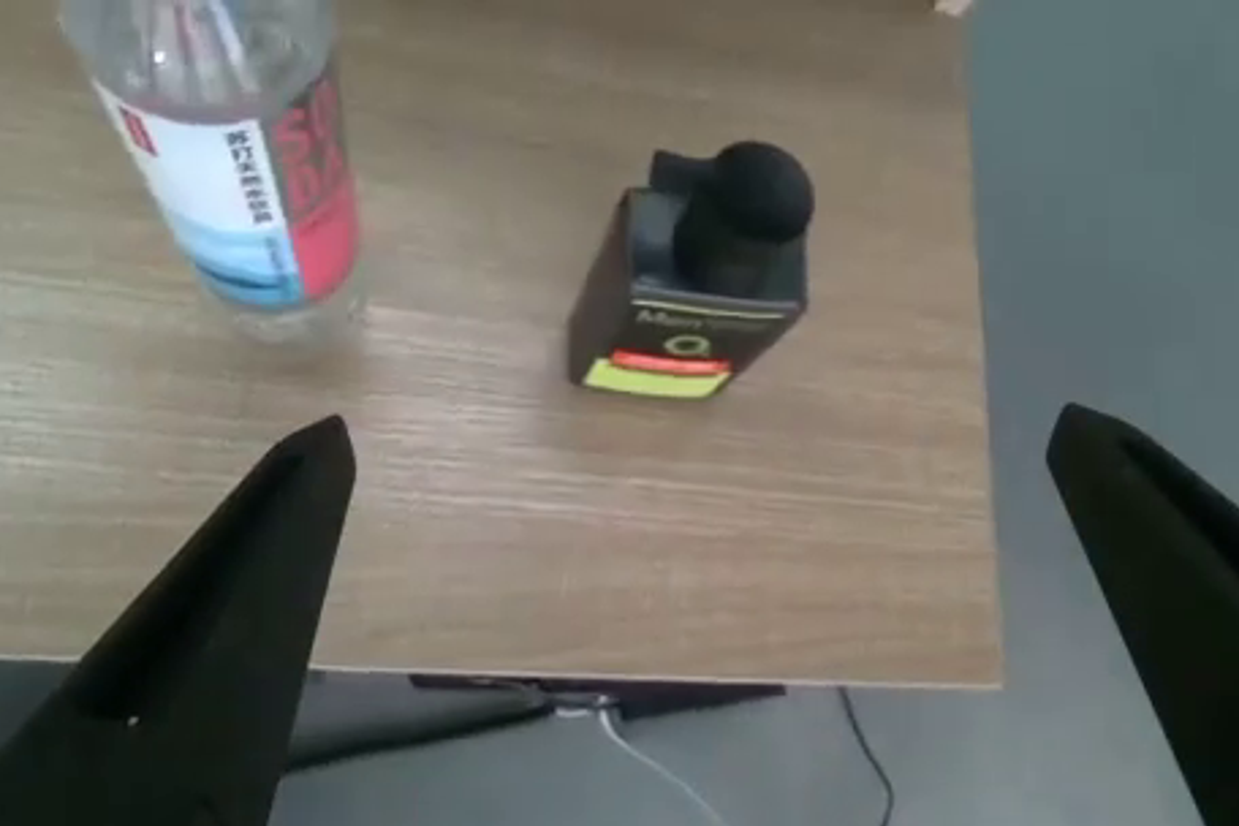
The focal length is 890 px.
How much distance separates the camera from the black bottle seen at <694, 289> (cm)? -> 28 cm.
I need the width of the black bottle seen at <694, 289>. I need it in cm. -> 7 cm.
